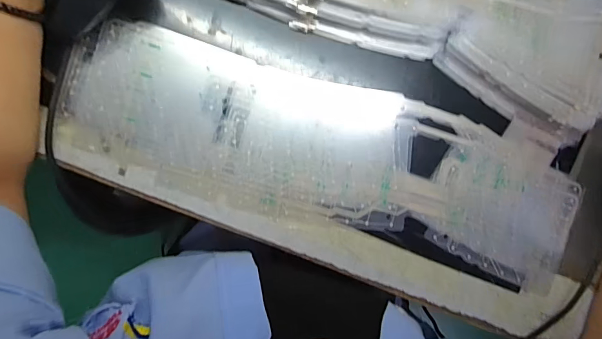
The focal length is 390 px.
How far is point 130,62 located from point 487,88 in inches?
12.00

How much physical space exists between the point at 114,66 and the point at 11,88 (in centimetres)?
7.1

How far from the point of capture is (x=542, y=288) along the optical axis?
0.355 meters

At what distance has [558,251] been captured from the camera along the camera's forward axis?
35.4cm

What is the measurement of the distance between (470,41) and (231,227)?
25.7 cm

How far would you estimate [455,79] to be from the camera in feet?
1.146

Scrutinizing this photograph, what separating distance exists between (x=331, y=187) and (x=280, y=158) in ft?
0.169

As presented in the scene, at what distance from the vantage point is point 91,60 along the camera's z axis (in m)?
0.337

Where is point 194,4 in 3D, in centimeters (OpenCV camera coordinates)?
(-8.7, -13.6, 33.7)

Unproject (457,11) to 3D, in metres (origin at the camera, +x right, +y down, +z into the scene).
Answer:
(0.129, -0.129, 0.317)

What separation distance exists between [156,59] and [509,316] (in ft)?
1.296

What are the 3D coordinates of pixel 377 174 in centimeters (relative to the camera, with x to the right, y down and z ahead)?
(6.9, 0.5, 34.7)

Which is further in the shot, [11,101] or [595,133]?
[595,133]

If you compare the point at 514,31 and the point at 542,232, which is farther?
the point at 542,232

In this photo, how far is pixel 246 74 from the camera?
34.1 cm

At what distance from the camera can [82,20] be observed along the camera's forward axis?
0.306 meters

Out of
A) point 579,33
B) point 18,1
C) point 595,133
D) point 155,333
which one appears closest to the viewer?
point 155,333

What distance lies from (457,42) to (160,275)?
299 millimetres

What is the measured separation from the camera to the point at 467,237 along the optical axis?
35.2 centimetres

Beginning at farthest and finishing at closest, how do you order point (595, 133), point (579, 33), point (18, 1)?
point (595, 133)
point (579, 33)
point (18, 1)

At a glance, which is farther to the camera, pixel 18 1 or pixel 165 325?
pixel 18 1

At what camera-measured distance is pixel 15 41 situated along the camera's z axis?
0.992 feet

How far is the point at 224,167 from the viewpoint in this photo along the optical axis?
34.2cm
